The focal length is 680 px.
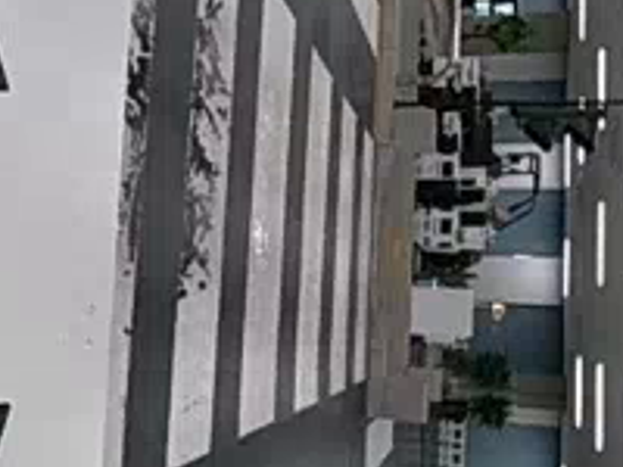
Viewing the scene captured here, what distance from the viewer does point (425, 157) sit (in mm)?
9214

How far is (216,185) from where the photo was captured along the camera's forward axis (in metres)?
2.759

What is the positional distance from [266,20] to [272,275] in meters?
1.282

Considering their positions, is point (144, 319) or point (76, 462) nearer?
point (76, 462)

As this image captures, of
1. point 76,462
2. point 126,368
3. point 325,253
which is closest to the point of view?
point 76,462

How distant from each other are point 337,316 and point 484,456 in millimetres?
9874

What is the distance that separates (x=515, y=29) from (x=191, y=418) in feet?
45.360

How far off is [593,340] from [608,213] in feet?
6.924

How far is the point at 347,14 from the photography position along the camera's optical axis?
5.266 meters

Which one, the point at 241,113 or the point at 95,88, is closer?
the point at 95,88

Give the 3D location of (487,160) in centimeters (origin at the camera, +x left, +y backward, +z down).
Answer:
(-249.5, -1005.5, -105.0)

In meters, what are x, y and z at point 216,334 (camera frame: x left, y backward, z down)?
(0.399, -2.785, 0.422)

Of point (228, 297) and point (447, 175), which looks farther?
point (447, 175)

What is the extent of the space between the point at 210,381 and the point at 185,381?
0.853ft

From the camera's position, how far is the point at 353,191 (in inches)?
219.36

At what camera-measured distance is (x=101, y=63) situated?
1.825 ft

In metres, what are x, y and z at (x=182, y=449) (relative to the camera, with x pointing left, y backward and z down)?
(0.486, -2.481, 0.811)

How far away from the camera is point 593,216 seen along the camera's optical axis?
11.111 meters

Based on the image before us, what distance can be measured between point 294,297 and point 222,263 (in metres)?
1.159

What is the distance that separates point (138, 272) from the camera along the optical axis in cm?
214.3

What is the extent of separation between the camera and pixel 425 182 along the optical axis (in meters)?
9.179

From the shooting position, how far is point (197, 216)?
259.9 cm

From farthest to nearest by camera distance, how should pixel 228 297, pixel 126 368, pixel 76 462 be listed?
pixel 228 297, pixel 126 368, pixel 76 462
